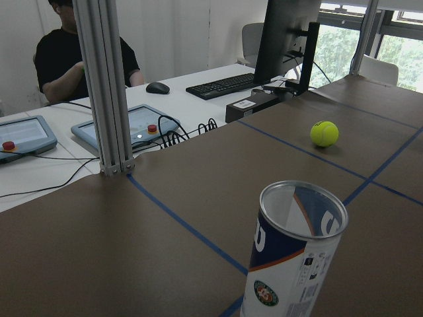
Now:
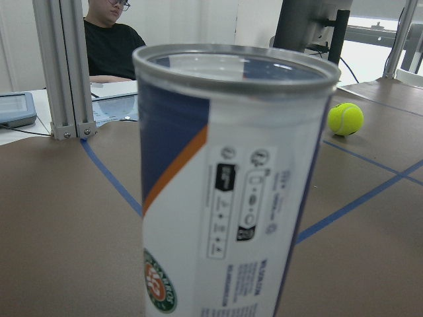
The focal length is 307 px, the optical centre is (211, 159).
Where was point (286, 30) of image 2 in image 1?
[268, 46]
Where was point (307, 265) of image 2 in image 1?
hidden
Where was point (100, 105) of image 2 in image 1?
hidden
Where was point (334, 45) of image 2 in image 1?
[307, 52]
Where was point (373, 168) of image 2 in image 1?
[348, 176]
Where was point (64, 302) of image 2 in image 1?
out of view
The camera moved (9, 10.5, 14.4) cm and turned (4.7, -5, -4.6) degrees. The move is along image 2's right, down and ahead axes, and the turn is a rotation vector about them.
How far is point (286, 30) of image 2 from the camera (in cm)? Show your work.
Same point in image 1: (268, 46)
Lens distortion: small
Without the rotation = (268, 46) rotated by (-4.7, 5, 4.6) degrees = (302, 78)
Disparity in y = 78 − 30 = 48 px
Pixels from centre = 78 − 159 = -81 px
Depth = (focal length × move down − pixels from centre × move ahead) ÷ disparity = (307 × 10.5 − (-81) × 14.4) ÷ 48 = (3223.5 − (-1166.4)) ÷ 48 = 4389.9 ÷ 48 = 91.5 cm
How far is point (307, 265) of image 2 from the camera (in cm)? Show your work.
Same point in image 1: hidden, so can't triangulate
Depth by eye ≈ 30.9 cm
